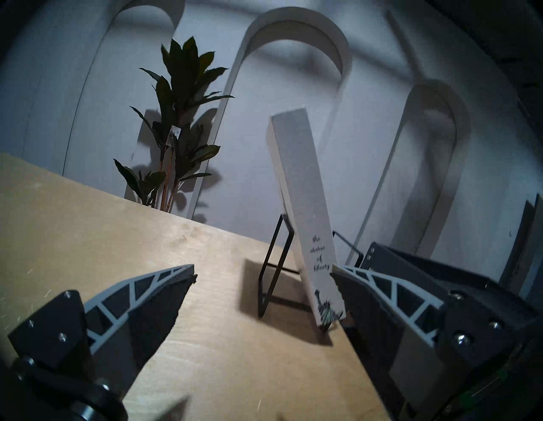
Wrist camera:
The actual distance between the spot at pixel 225,163 and the thick white book at 305,212 is close to 149 cm.
In this image, the depth of the thick white book at 305,212 is roughly 24 cm.
The spot at pixel 375,169 lies at a distance from the spot at pixel 240,163 of about 104 cm.
